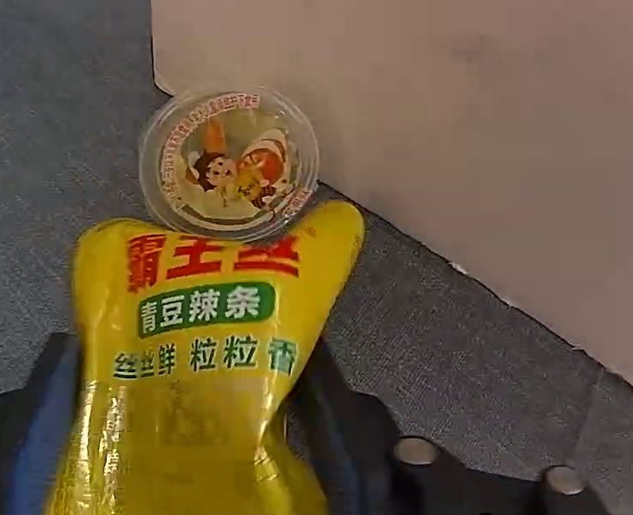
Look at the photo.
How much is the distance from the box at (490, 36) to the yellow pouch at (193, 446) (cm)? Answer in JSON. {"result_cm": 10.0}
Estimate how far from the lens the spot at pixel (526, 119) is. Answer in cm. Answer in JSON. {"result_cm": 11.0}
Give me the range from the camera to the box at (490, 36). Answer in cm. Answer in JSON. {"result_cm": 10.0}
